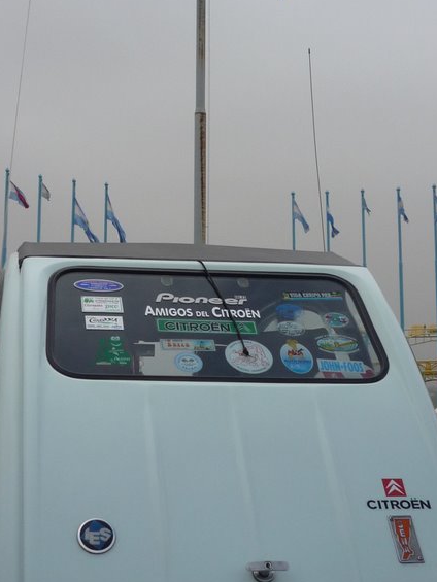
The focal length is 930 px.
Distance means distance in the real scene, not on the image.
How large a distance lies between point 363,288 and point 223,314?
73cm

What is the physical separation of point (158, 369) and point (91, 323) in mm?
356

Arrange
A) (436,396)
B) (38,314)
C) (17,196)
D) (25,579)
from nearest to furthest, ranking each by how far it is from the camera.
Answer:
(25,579), (38,314), (17,196), (436,396)

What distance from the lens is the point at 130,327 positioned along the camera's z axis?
3.91 m

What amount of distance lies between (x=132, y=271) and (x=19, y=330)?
607 millimetres

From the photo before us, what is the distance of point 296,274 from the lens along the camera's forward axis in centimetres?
434

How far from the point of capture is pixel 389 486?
11.6 feet

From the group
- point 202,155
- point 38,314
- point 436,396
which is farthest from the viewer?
point 436,396

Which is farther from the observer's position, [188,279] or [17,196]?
[17,196]

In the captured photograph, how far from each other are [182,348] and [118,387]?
376mm

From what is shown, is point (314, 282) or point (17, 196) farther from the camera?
point (17, 196)

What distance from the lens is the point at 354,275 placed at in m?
4.42

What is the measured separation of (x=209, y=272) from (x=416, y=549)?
1507 mm

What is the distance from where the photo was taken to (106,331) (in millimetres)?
3874

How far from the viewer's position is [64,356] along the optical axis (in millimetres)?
3743

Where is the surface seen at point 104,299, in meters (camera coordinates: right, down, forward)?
(-0.50, 0.04, 4.02)

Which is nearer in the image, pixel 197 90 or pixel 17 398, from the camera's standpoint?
pixel 17 398

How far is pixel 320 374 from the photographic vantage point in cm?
393

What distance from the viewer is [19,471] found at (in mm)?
3322

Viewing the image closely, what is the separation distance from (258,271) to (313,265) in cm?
29

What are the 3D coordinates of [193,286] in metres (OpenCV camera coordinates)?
(-0.11, -0.02, 4.14)

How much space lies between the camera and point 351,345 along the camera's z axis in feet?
13.5

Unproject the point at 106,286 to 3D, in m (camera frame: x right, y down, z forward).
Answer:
(-0.49, -0.02, 4.07)
